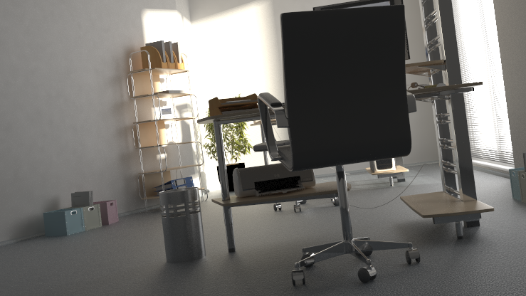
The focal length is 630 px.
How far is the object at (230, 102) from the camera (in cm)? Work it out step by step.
Edge pixels: (209, 105), (257, 100)
Physical size ~ 27.4 cm
Size in pixels = sqrt((257 - 209)**2 + (105 - 100)**2) = 48 px
Distance = focal length * physical size / size in pixels = 630 * 27.4 / 48 = 359.6 cm
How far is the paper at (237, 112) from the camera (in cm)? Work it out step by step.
Edge pixels: (221, 112), (259, 111)
Physical size ~ 21.5 cm
Size in pixels = sqrt((259 - 221)**2 + (112 - 111)**2) = 38 px
Distance = focal length * physical size / size in pixels = 630 * 21.5 / 38 = 356.4 cm
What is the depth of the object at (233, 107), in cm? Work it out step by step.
Edge pixels: (209, 108), (258, 107)
Physical size ~ 28.0 cm
Size in pixels = sqrt((258 - 209)**2 + (108 - 107)**2) = 49 px
Distance = focal length * physical size / size in pixels = 630 * 28.0 / 49 = 360.0 cm
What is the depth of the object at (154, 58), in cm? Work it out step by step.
Edge pixels: (142, 64), (168, 64)
Physical size ~ 27.0 cm
Size in pixels = 168 - 142 = 26 px
Distance = focal length * physical size / size in pixels = 630 * 27.0 / 26 = 654.2 cm
